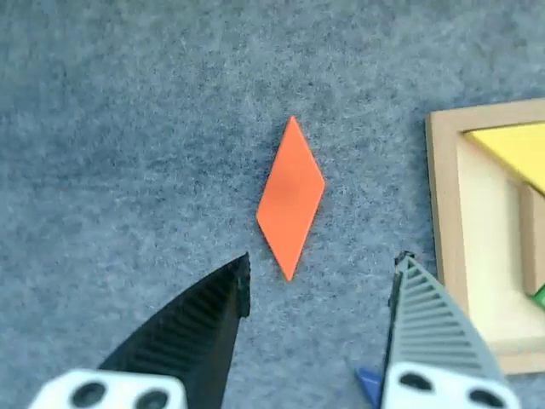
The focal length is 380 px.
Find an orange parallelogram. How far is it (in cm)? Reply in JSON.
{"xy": [291, 196], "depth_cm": 17.3}
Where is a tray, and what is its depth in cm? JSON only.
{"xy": [443, 214], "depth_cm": 16.7}
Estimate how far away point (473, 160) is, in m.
0.168
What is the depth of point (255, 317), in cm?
18.7
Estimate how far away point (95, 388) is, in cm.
7.3
